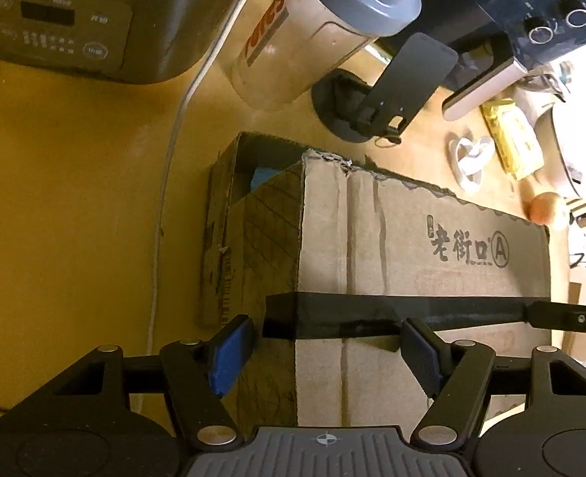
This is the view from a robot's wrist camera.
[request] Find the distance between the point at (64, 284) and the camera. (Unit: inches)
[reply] 9.3 in.
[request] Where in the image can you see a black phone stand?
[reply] (394, 90)
